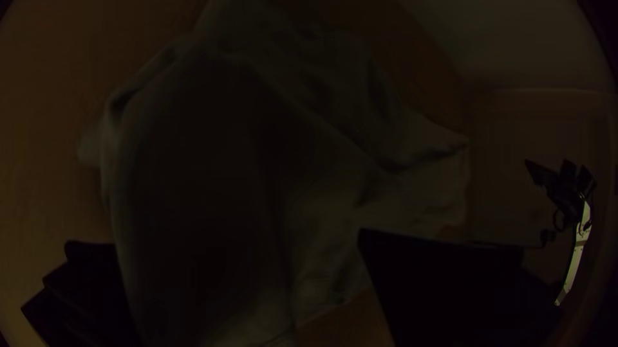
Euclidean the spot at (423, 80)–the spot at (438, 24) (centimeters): 26
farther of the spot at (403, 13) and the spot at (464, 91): spot at (464, 91)
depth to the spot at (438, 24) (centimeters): 35
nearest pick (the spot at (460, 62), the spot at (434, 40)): spot at (434, 40)
